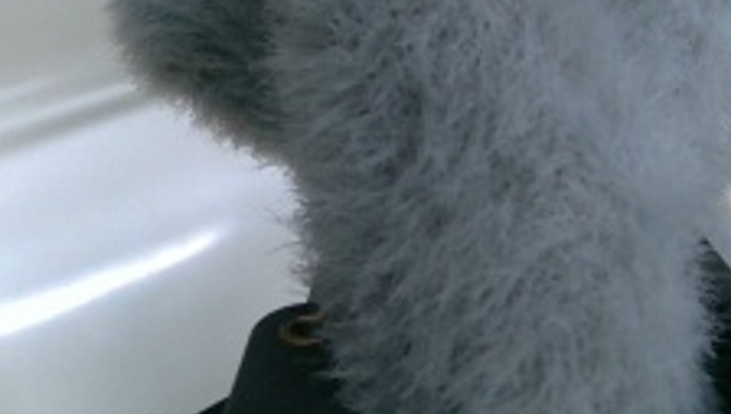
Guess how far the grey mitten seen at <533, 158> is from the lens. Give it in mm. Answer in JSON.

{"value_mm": 63}

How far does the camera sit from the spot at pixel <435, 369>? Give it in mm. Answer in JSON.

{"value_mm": 65}

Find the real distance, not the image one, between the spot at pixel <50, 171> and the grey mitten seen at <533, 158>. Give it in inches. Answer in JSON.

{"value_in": 8.2}

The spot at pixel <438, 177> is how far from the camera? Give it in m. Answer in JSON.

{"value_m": 0.064}

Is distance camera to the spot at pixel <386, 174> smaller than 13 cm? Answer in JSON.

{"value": true}

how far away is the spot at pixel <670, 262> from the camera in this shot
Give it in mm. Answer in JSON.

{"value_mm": 67}

